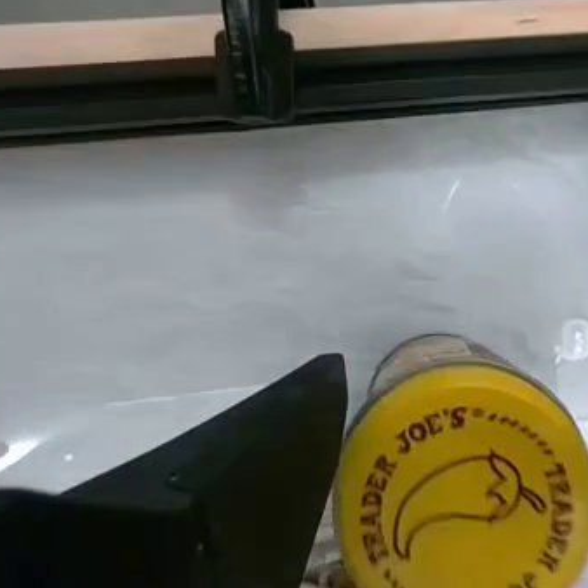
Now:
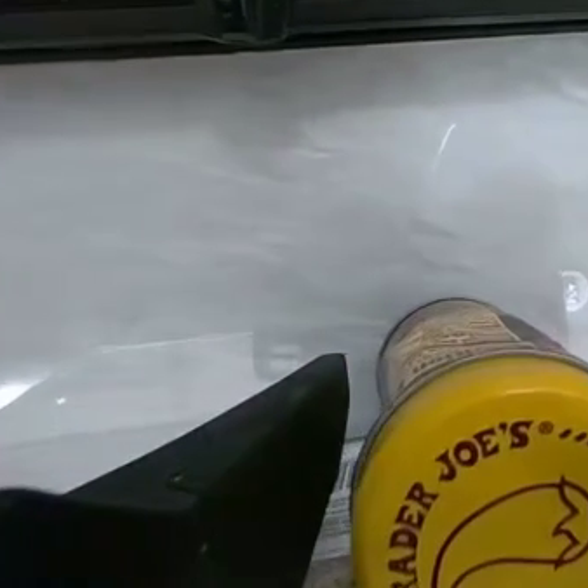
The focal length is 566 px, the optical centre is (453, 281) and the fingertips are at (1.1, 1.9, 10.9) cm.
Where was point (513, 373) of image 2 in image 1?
[456, 373]
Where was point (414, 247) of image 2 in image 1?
[403, 291]
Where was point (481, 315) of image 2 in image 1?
[452, 343]
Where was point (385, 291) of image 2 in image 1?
[374, 329]
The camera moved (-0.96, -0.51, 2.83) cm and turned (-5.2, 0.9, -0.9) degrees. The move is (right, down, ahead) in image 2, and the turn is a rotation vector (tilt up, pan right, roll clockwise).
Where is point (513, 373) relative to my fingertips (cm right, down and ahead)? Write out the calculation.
In image 1: (456, 373)
Lens distortion: small
With the camera's turn undone = (456, 373) rotated by (5.2, -0.9, 0.9) degrees = (446, 321)
Shift in x = 446 − 513 = -67 px
Pixels from centre = 446 − 453 = -7 px
Depth = (focal length × move right − pixels from centre × move ahead) / shift = (566 × (-0.96) − (-7) × 2.83) / (-67) = (-543.36 − (-19.81)) / (-67) = -523.55 / (-67) = 7.8 cm
Right of the camera = (x − centre x) × depth / focal length = (513 − 453) × 7.8 / 566 = 0.8 cm
Down from the camera = (y − centre y) × depth / focal length = (373 − 281) × 7.8 / 566 = 1.3 cm
Offset = (right, down, depth) − fingertips = (0.8, 1.3, 7.8) − (1.1, 1.9, 10.9) = (-0.3, -0.6, -3.1) cm
Is that point where the fingertips would close? maybe
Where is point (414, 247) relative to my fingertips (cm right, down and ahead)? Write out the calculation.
In image 1: (403, 291)
Lens distortion: small
With the camera's turn undone = (403, 291) rotated by (5.2, -0.9, 0.9) degrees = (394, 239)
Shift in x = 394 − 414 = -20 px
Pixels from centre = 394 − 453 = -59 px
Depth = (focal length × move right − pixels from centre × move ahead) / shift = (566 × (-0.96) − (-59) × 2.83) / (-20) = (-543.36 − (-166.97)) / (-20) = -376.39 / (-20) = 18.8 cm
Right of the camera = (x − centre x) × depth / focal length = (414 − 453) × 18.8 / 566 = -1.3 cm
Down from the camera = (y − centre y) × depth / focal length = (247 − 281) × 18.8 / 566 = -1.1 cm
Offset = (right, down, depth) − fingertips = (-1.3, -1.1, 18.8) − (1.1, 1.9, 10.9) = (-2.4, -3.0, 7.9) cm
Is that point where the fingertips would close? no
